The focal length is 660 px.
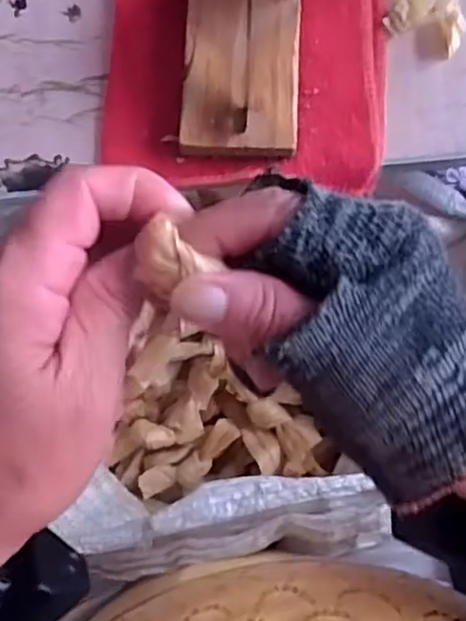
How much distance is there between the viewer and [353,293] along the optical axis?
19.1 cm

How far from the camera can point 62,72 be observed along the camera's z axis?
36.2cm

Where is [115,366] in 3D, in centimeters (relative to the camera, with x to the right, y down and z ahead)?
(-3.6, 1.7, 20.0)

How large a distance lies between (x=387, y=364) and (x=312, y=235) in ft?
0.141

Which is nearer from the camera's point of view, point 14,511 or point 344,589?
point 14,511

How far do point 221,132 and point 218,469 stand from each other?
0.244 meters

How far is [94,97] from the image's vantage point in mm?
361

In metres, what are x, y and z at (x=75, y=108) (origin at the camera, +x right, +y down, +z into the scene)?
(-0.087, -0.112, 0.360)

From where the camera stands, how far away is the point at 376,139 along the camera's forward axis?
1.153 ft

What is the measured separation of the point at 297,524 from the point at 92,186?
0.236 m

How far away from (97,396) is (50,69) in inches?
9.43

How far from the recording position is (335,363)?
0.190m

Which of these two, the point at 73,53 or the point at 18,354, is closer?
the point at 18,354

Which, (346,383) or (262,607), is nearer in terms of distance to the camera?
(346,383)

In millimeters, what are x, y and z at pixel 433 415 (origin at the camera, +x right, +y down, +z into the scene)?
(58, 30, 195)

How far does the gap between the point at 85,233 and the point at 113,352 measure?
37mm

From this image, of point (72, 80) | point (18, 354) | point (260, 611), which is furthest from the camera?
point (72, 80)

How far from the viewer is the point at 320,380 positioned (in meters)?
0.193

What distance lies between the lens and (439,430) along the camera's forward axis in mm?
196

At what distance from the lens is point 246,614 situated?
0.265m

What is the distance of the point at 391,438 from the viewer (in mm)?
198

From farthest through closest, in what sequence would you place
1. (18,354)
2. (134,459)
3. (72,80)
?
(134,459) → (72,80) → (18,354)

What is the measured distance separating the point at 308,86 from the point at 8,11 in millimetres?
176
